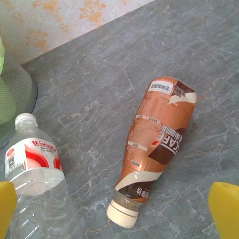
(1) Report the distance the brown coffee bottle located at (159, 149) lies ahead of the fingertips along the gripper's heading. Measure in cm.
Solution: 9.4 cm ahead.
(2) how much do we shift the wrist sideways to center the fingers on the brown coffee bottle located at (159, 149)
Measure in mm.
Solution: Best guess: 48 mm to the right.
